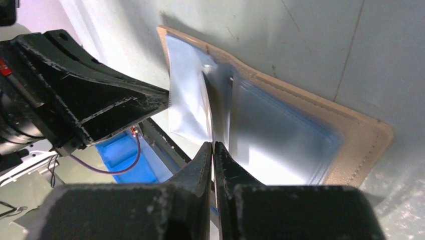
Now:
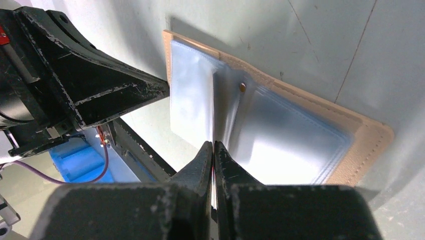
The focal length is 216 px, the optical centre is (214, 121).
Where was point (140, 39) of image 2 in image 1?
[145, 35]
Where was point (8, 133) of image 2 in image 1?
hidden
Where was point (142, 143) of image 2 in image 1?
[164, 135]
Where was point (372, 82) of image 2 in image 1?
[369, 75]
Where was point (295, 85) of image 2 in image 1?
[288, 79]
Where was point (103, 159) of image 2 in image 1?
[137, 148]
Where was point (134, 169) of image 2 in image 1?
[162, 158]
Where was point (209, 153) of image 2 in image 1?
on the gripper
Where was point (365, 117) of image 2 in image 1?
[365, 116]
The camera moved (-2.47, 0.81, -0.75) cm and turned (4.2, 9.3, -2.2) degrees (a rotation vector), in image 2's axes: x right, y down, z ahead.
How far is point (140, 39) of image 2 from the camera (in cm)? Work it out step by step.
Same point in image 1: (145, 35)
Lens distortion: small
Without the rotation = (145, 35) rotated by (-4.2, -9.3, 2.2) degrees = (110, 45)
Shift in x = 110 - 140 = -30 px
Pixels from centre = 110 - 214 = -104 px
Depth = (focal length * move right - pixels from centre * move ahead) / shift = (216 * (-2.47) - (-104) * (-0.75)) / (-30) = (-533.52 - 78) / (-30) = -611.52 / (-30) = 20.4 cm
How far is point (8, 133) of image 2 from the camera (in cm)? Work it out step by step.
Same point in image 1: hidden, so can't triangulate
Depth ≈ 36.4 cm
